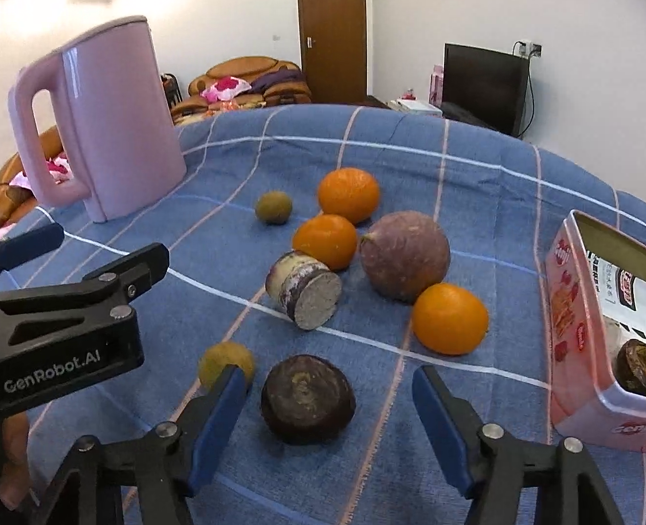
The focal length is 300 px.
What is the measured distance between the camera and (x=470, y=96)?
139.5 centimetres

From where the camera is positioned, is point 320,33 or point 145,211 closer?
point 145,211

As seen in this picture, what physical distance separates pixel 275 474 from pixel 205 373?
2.12 inches

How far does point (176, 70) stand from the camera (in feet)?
10.132

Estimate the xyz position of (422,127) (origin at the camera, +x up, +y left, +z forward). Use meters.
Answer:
(0.125, -0.090, 0.245)

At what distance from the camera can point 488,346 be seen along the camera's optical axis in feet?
0.463

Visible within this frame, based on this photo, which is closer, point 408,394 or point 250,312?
point 408,394

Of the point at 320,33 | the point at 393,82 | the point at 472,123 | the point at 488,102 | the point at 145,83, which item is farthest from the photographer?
the point at 320,33

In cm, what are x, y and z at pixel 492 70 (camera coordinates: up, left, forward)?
(101.3, -85.0, 112.5)

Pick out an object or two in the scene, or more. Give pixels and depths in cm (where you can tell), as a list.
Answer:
- dark brown fruit (308, 399): 10.6 cm
- small yellow fruit (225, 360)
- green-brown fruit (274, 207): 22.3 cm
- open pink tin (627, 340)
- round purple fruit (404, 256): 14.4 cm

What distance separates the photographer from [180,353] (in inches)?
5.73

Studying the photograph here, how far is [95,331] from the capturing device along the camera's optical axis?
65 mm

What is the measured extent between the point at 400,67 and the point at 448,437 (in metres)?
3.446

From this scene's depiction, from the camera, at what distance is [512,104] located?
1.072 meters

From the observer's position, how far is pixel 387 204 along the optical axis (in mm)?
237

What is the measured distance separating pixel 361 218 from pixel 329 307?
8.7 centimetres

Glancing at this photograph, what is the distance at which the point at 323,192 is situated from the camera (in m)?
0.220

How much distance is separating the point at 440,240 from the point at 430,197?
9.9 cm
